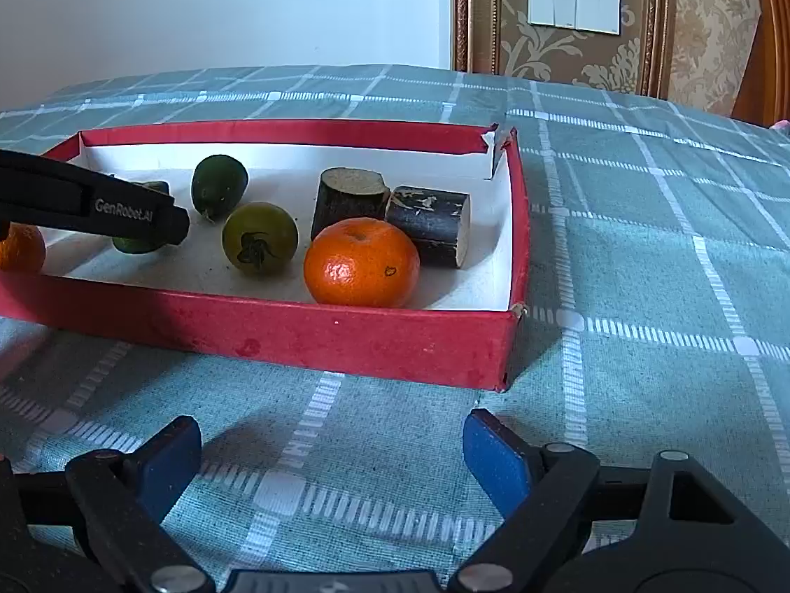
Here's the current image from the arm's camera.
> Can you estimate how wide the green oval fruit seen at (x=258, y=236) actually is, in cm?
3.4 centimetres, roughly.
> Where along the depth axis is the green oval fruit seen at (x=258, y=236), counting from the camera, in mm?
Estimated at 227 millimetres.
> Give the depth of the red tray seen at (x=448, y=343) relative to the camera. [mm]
Roughly 167 millimetres.
